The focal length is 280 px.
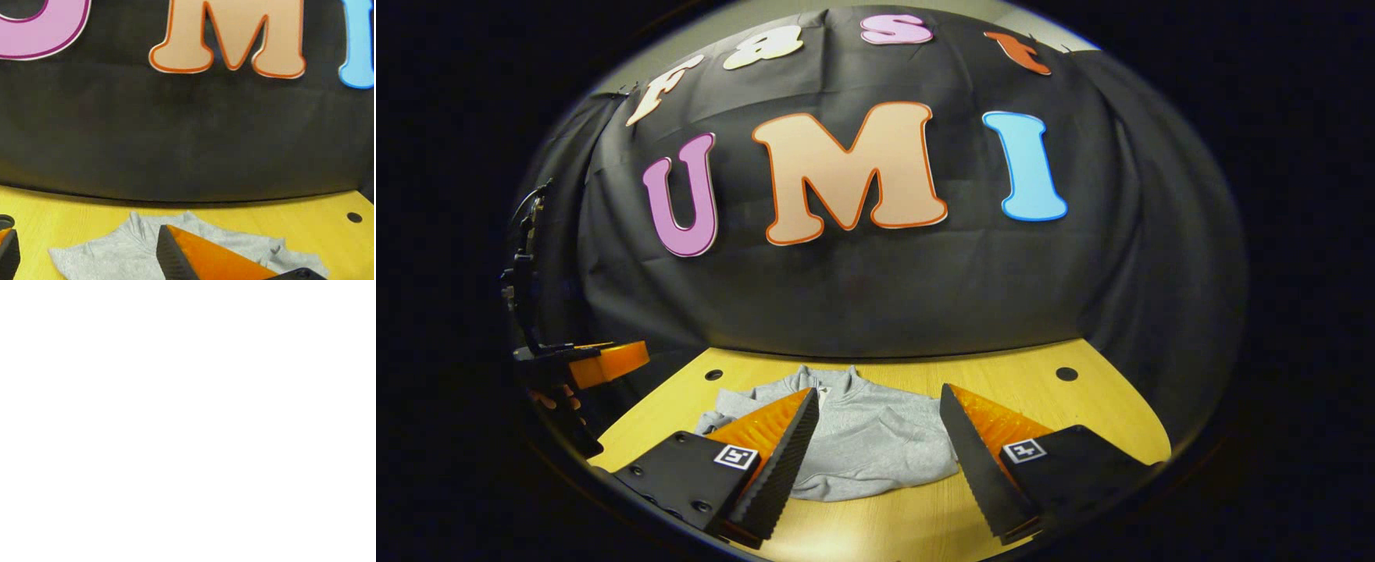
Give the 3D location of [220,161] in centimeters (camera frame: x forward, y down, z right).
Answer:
(51.7, 4.6, 6.6)

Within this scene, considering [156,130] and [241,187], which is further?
[241,187]

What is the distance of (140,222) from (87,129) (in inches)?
8.57

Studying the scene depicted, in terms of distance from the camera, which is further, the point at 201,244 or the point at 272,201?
the point at 272,201

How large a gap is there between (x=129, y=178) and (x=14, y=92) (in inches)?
10.74

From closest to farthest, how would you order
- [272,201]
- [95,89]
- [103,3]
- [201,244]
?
[201,244]
[103,3]
[95,89]
[272,201]

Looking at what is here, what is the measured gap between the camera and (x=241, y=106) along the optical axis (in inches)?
18.59

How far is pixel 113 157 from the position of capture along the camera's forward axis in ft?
1.53

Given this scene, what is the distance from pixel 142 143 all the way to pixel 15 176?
268mm

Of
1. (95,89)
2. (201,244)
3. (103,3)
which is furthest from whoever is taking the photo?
(95,89)

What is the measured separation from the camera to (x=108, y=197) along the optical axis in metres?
0.51

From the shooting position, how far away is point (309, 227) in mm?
544

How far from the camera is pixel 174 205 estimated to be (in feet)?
1.84

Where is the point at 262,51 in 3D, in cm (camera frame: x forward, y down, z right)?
(43.1, -16.1, 13.8)

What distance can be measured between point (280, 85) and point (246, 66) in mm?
84

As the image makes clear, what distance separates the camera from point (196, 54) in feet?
1.34

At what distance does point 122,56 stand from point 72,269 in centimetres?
37.0

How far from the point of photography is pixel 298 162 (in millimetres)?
566

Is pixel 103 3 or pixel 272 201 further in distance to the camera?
pixel 272 201

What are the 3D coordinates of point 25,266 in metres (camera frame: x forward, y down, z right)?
(0.315, 0.230, -0.220)

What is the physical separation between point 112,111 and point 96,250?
0.26 metres

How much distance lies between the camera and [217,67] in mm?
426

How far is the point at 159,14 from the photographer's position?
14.37 inches
